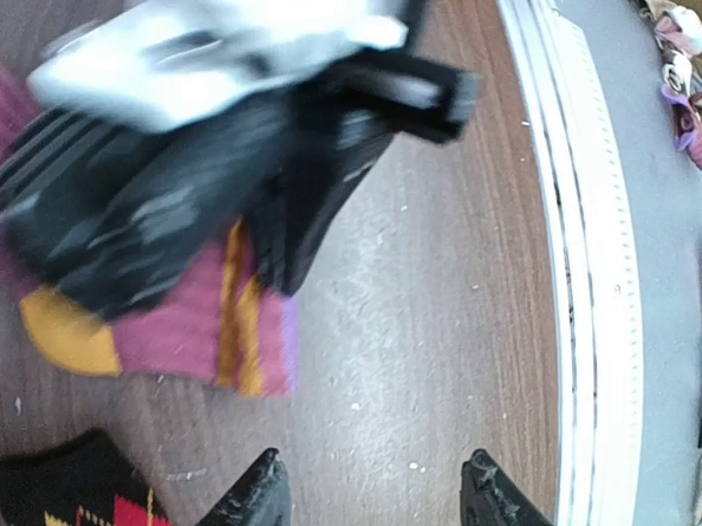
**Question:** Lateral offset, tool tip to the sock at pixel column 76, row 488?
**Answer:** Left by 12 centimetres

